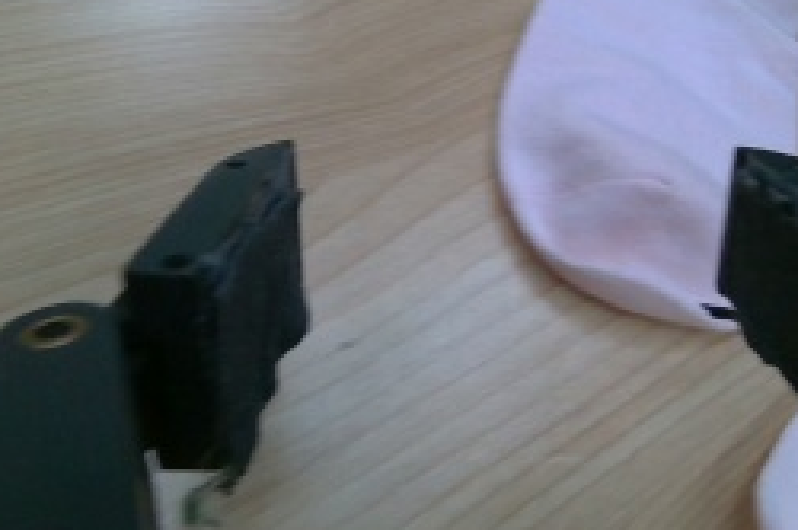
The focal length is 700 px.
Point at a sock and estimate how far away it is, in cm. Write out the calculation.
Position in the image: (655, 75)
Edge pixels: (523, 47), (795, 139)
Apparent size = √((795 − 523)² + (139 − 47)²) = 287 px
Physical size ≈ 8.4 cm
Distance from the camera = focal length × physical size ÷ apparent size = 700 × 8.4 ÷ 287 = 20.5 cm
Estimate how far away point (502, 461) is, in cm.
12.7
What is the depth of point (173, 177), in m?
0.14
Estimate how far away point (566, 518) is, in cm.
12.4
